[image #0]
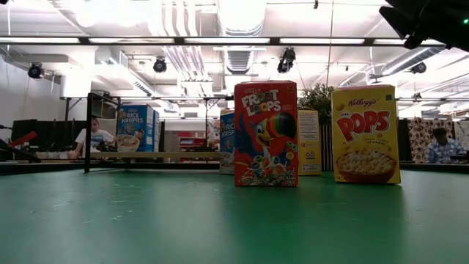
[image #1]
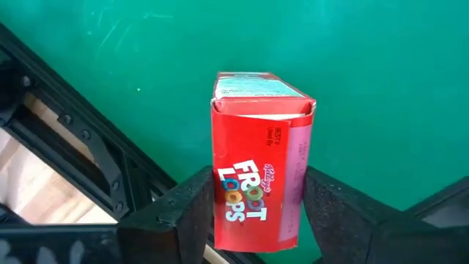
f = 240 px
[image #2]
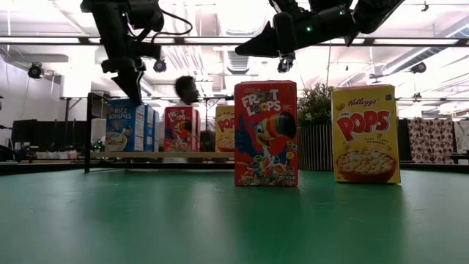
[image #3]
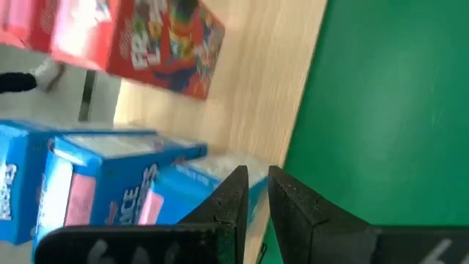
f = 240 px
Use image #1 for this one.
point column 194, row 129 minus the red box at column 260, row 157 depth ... 0.14 metres.
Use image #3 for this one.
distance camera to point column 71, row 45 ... 0.12 metres.
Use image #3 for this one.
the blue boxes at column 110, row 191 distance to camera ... 0.13 metres.
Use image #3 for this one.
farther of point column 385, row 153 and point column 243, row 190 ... Point column 385, row 153.
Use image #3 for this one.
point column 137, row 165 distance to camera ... 0.14 metres.
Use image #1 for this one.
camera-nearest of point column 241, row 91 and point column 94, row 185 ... Point column 241, row 91.
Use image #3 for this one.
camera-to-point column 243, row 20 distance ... 0.22 metres.
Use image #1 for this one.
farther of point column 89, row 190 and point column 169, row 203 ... Point column 89, row 190.
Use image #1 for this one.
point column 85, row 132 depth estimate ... 0.21 metres.
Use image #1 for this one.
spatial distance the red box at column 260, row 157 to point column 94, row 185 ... 0.21 metres.
